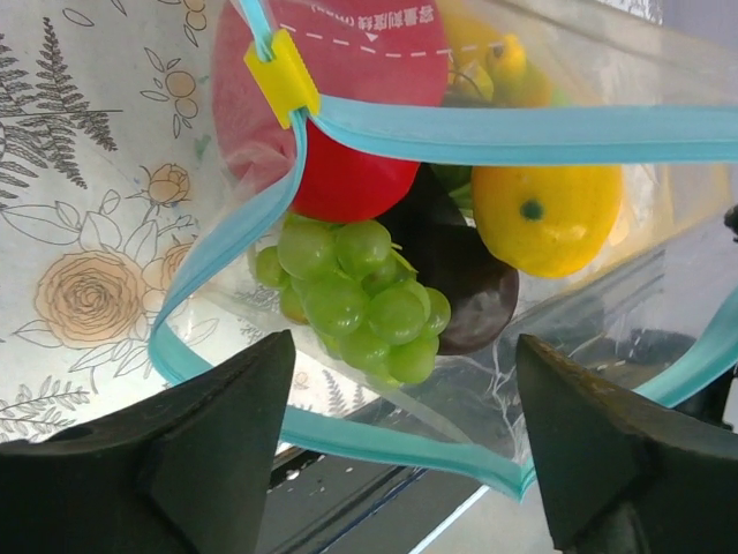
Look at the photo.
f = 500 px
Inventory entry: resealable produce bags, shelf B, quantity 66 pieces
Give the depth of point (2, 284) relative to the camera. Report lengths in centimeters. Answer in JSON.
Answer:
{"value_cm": 19.3}
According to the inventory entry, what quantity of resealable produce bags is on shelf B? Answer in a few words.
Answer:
66 pieces
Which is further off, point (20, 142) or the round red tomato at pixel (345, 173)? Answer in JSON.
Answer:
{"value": "point (20, 142)"}
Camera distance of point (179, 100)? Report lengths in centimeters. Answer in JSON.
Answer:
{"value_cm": 22.5}
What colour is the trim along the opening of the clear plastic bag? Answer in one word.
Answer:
Blue
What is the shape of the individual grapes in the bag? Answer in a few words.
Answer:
Round to slightly oval
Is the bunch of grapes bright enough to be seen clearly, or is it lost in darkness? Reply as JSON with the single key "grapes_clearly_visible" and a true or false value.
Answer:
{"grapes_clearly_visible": true}
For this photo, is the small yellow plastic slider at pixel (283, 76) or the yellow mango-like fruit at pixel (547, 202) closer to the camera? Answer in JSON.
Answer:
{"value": "small yellow plastic slider"}
